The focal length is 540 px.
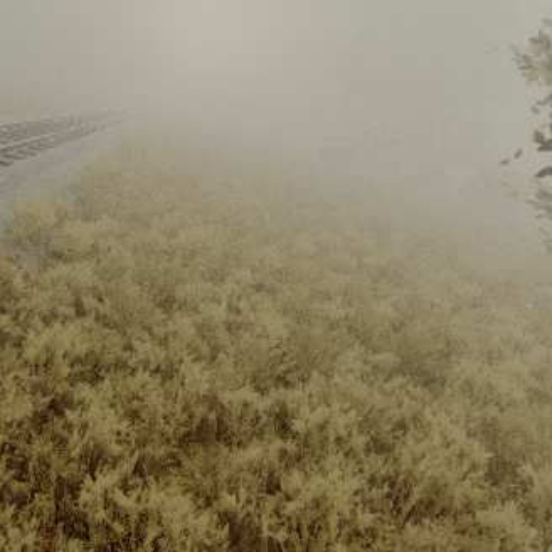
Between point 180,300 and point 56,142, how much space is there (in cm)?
1149

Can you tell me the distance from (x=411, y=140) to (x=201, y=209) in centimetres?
3408

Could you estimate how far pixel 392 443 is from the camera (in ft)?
18.8

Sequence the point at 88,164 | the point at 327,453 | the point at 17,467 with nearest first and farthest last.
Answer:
the point at 17,467 → the point at 327,453 → the point at 88,164

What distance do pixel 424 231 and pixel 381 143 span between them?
26926 millimetres

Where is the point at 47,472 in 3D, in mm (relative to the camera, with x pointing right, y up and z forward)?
(-1607, -1344, 3795)

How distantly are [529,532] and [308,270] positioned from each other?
17.5 ft

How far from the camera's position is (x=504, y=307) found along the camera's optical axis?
10063 millimetres

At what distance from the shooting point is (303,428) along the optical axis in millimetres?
4763

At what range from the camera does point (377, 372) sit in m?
7.24

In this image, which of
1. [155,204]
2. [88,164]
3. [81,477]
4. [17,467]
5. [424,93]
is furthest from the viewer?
[424,93]

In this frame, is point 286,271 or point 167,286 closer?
point 167,286

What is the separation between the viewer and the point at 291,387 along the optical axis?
19.8ft

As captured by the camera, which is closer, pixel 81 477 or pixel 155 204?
pixel 81 477

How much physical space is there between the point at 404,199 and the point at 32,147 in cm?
1908

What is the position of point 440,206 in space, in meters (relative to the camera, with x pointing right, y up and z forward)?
(8.52, 3.95, 29.84)

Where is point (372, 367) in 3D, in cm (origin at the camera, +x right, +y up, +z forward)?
(118, -111, 739)

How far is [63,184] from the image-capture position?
11.3m

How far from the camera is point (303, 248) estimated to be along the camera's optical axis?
11.5 metres

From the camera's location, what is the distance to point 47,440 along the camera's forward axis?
4171 millimetres

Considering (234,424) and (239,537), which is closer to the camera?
(239,537)
